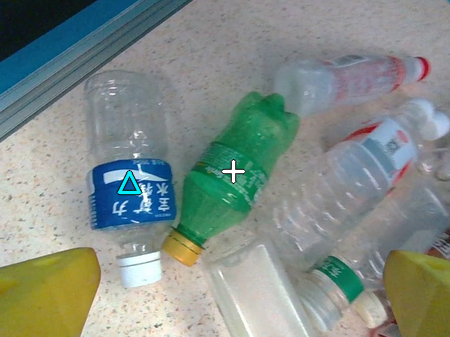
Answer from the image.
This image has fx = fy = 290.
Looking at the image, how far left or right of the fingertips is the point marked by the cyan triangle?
Left 7.7 centimetres

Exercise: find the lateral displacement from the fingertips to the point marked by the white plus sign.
Left 0.6 centimetres

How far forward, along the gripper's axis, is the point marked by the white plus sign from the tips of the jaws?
Around 12.8 centimetres

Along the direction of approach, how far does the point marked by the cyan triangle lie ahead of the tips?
Around 10.1 centimetres

